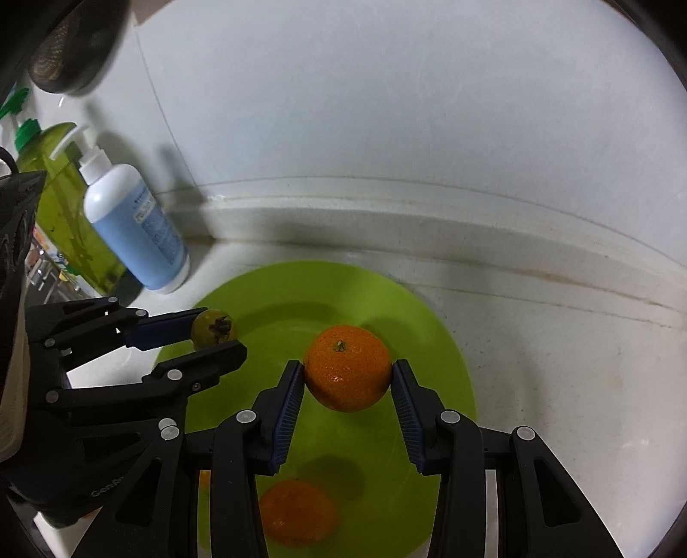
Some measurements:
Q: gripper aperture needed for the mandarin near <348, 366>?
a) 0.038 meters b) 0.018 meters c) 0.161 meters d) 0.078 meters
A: a) 0.038 meters
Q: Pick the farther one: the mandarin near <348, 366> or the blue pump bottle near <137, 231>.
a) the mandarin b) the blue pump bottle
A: b) the blue pump bottle
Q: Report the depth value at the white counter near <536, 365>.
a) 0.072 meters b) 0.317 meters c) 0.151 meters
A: c) 0.151 meters
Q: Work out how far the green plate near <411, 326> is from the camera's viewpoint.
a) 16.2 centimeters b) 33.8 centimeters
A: a) 16.2 centimeters
